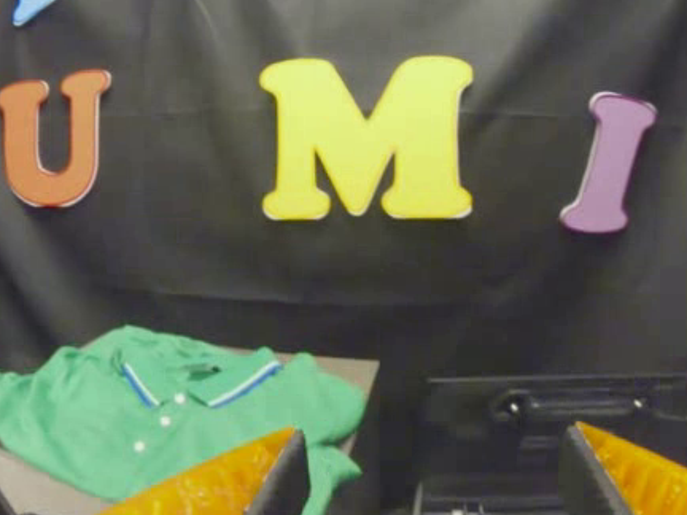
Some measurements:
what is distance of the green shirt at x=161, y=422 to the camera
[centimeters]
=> Roughly 42.9 centimeters
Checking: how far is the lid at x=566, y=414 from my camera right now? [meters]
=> Roughly 0.528 meters
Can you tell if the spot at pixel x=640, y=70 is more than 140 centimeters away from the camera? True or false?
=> False
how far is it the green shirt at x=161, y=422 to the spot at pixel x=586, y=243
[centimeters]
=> Roughly 78.1 centimeters
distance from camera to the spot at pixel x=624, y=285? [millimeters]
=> Roughly 879 millimeters
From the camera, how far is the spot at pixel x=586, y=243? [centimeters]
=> Roughly 86.7 centimeters
